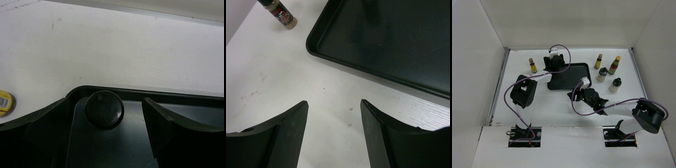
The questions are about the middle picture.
How much farther forward along the gripper's pointing direction is the squat whitish bottle @ (280, 14) than the fingertips, in mm? Roughly is fine. 269
Should you shift left or right to be lined up with the squat whitish bottle @ (280, 14)? left
